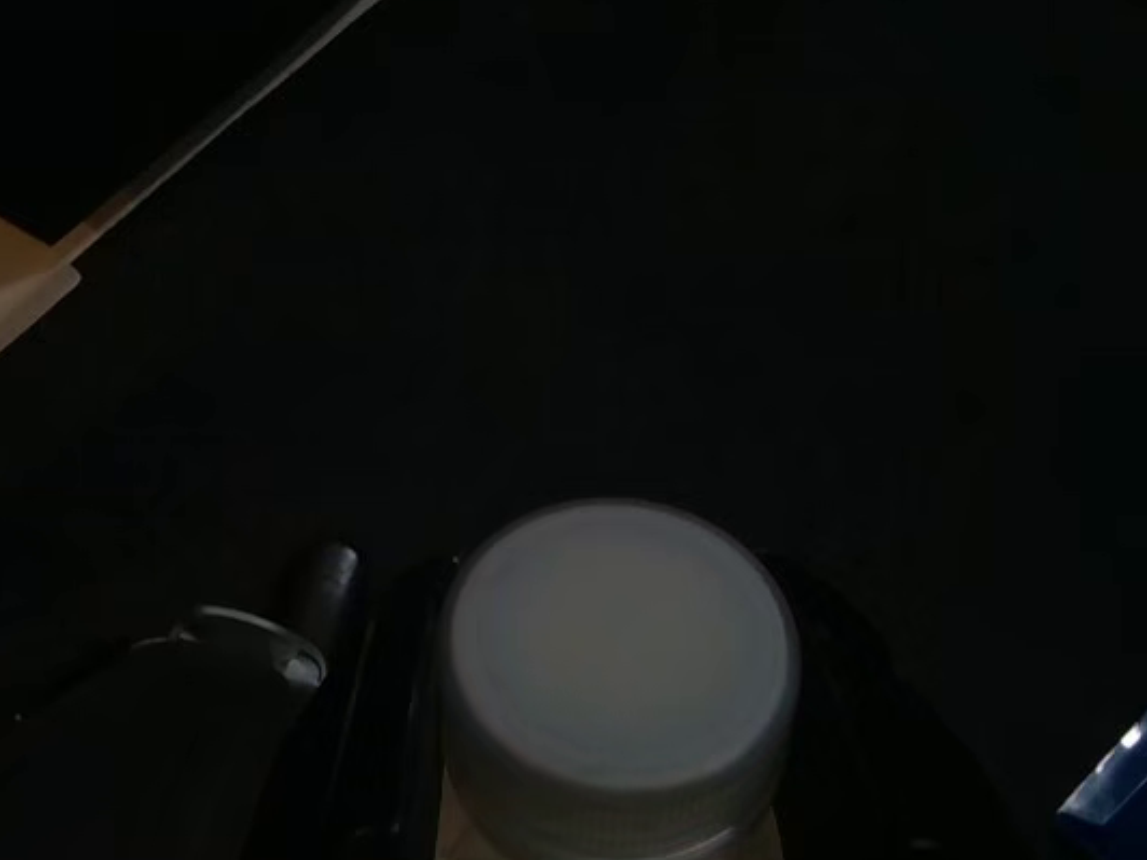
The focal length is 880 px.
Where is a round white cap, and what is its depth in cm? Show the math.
Position in the image: (619, 649)
Opposite edges: (443, 698), (796, 698)
Apparent span = 796 - 443 = 353 px
True span ≈ 3.1 cm
Distance from the camera = focal length · true span / apparent span = 880 · 3.1 / 353 = 7.7 cm
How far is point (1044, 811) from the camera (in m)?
0.537
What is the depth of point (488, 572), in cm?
8.5
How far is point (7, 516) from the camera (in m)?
0.524
